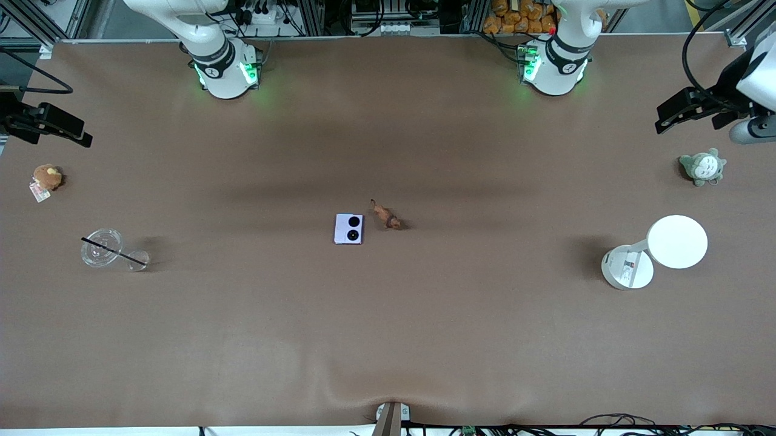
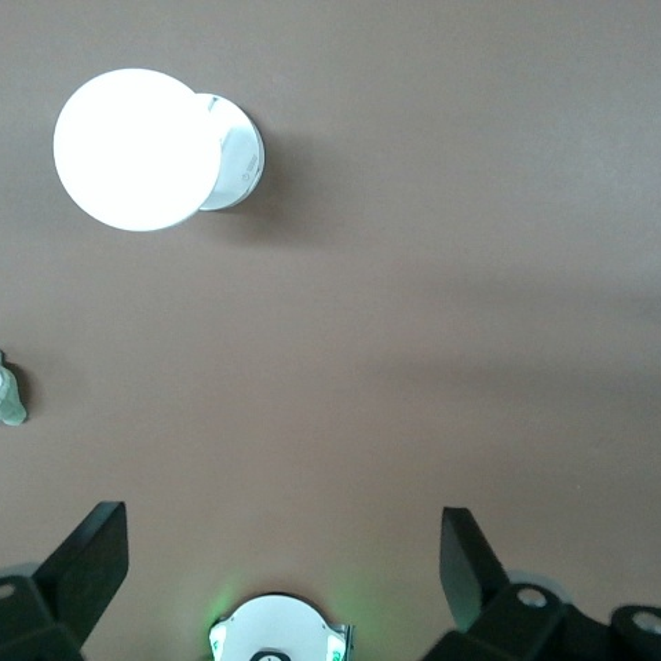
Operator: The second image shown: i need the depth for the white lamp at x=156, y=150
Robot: Depth: 14.9 inches.
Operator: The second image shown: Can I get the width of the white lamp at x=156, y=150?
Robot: Something like 4.4 inches.
